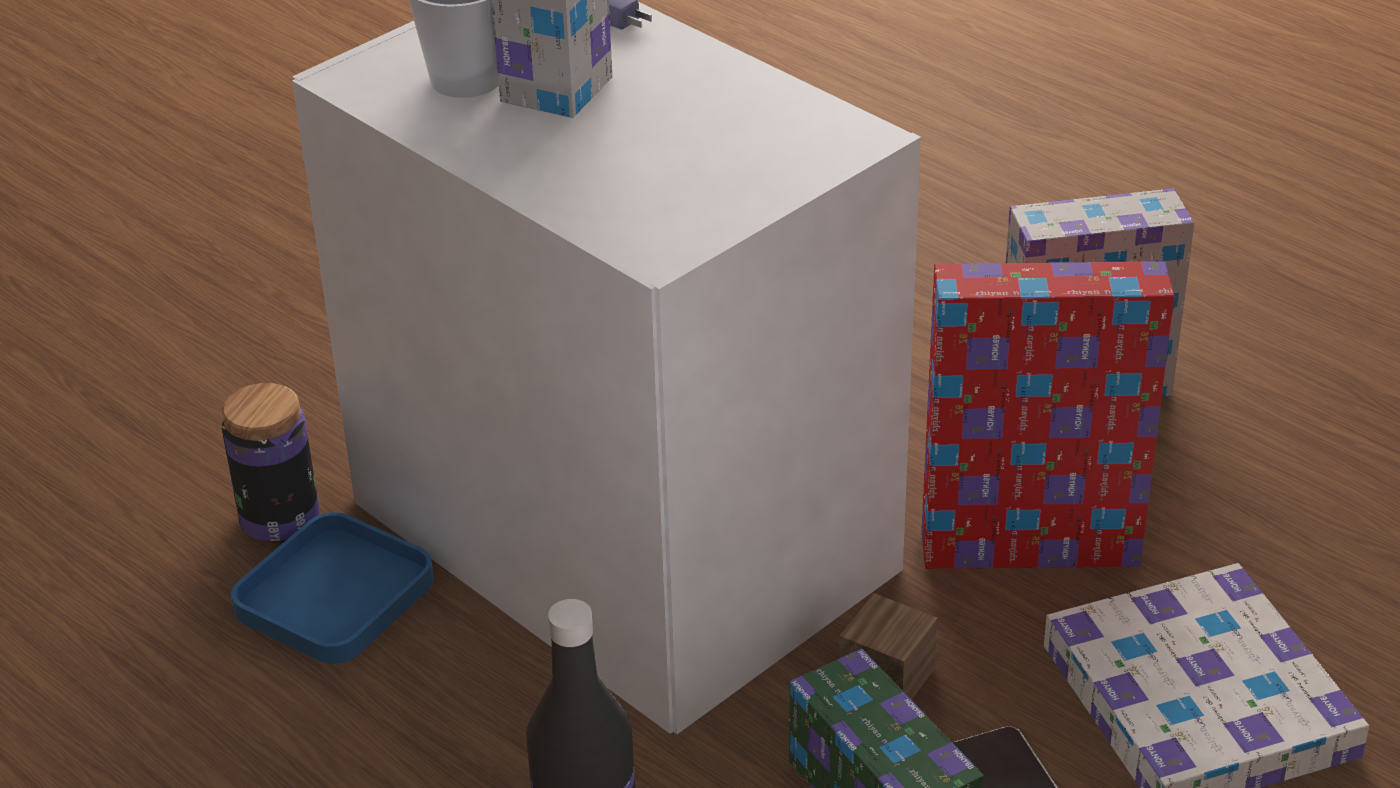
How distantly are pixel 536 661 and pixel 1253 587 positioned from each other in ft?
2.017

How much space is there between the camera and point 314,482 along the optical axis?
2132mm

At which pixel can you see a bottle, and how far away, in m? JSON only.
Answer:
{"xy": [578, 714], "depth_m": 1.642}

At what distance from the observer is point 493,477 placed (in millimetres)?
1955

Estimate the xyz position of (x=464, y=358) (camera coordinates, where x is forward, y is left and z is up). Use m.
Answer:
(1.899, 0.191, 0.029)

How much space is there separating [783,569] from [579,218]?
380 mm

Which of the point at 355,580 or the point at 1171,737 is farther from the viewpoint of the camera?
the point at 355,580

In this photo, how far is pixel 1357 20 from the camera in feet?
9.327

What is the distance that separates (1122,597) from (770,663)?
0.304 meters

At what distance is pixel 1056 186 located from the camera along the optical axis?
2569mm

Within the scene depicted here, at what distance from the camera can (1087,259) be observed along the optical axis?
215.5 centimetres

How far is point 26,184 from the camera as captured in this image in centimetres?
261.8

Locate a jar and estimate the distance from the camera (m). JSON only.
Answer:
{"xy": [269, 461], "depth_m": 2.069}

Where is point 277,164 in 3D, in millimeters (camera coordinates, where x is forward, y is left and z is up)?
(2639, 475, 258)

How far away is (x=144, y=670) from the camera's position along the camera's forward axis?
2006mm

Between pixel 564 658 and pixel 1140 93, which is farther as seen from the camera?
pixel 1140 93

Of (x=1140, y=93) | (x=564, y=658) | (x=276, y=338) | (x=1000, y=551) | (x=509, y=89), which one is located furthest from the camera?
(x=1140, y=93)

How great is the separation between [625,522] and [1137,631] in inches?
17.90

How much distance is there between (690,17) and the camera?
2885 millimetres
